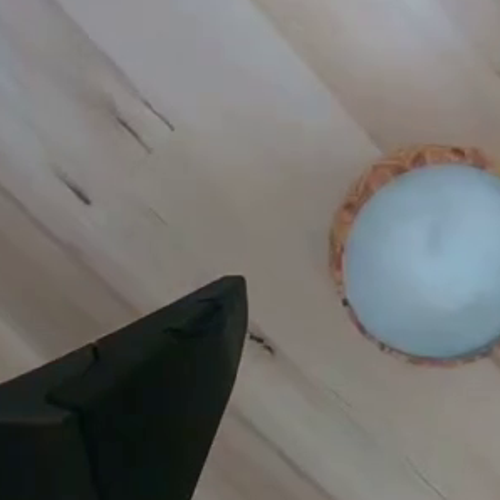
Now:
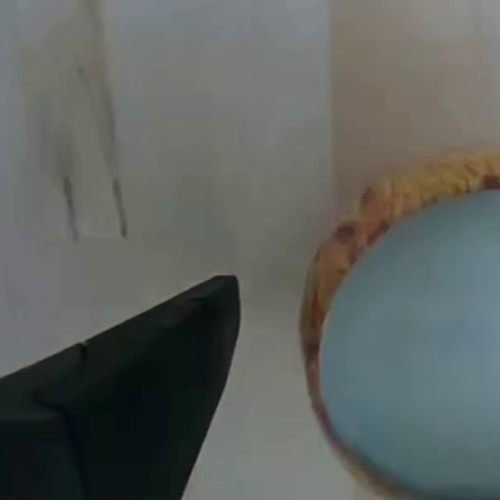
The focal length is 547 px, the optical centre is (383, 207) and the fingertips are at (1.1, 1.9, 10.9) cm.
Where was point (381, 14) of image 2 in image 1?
out of view
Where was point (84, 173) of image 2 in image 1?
[125, 108]
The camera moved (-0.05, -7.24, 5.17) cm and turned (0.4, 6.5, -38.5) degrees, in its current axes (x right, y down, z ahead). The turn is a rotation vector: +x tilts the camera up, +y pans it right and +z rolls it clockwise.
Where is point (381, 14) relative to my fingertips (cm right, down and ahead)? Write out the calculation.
Match in image 1: out of view, so can't triangulate
Estimated depth ≈ 10.6 cm
Right of the camera = (x - centre x) * depth / focal length = (381 - 383) * 10.6 / 547 = 0.0 cm
Down from the camera = (y - centre y) * depth / focal length = (14 - 207) * 10.6 / 547 = -3.7 cm
Offset = (right, down, depth) - fingertips = (0.0, -3.7, 10.6) - (1.1, 1.9, 10.9) = (-1.1, -5.6, -0.3) cm
Between the fingers? no
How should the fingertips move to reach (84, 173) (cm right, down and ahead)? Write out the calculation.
Match in image 1: (125, 108)
Lens distortion: small
Corrected for the turn = (125, 108) rotated by (-0.4, -6.5, 38.5) degrees = (176, -60)
Parallax in y = -60 - 173 = -233 px
Pixels from centre = -60 - 207 = -267 px
Depth = (focal length * move down - pixels from centre * move ahead) / parallax = (547 * (-7.24) - (-267) * 5.17) / (-233) = (-3960.28 - (-1380.39)) / (-233) = -2579.89 / (-233) = 11.1 cm
Right of the camera = (x - centre x) * depth / focal length = (84 - 383) * 11.1 / 547 = -6.1 cm
Down from the camera = (y - centre y) * depth / focal length = (173 - 207) * 11.1 / 547 = -0.7 cm
Offset = (right, down, depth) - fingertips = (-6.1, -0.7, 11.1) - (1.1, 1.9, 10.9) = (-7.2, -2.6, 0.2) cm
Between the fingers? no
